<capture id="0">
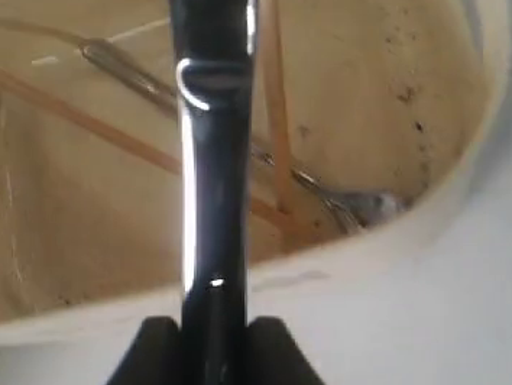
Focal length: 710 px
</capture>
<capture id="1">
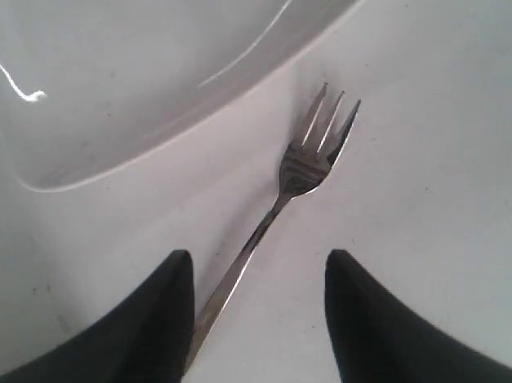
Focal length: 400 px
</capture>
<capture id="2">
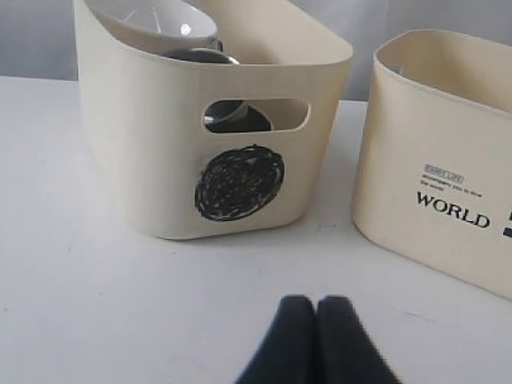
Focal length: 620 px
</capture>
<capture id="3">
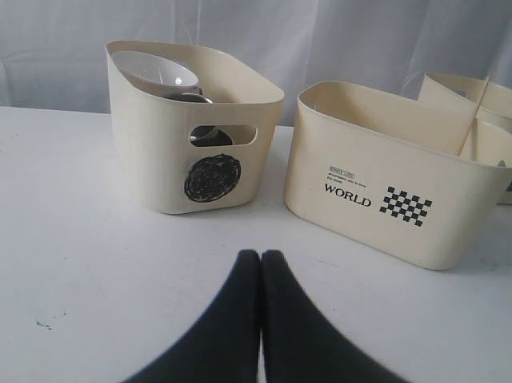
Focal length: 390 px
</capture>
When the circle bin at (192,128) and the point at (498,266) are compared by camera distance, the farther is the point at (498,266).
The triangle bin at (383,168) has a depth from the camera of 0.406 metres.
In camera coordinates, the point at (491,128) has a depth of 0.495 metres.
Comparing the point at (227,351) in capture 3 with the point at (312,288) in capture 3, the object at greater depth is the point at (312,288) in capture 3.
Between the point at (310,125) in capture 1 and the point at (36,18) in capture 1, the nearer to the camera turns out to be the point at (310,125) in capture 1.
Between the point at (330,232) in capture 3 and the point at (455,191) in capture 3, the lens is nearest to the point at (455,191) in capture 3.
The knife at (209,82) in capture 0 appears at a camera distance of 0.089 metres.
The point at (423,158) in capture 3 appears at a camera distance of 0.381 metres.
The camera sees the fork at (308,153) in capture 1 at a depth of 0.184 metres.
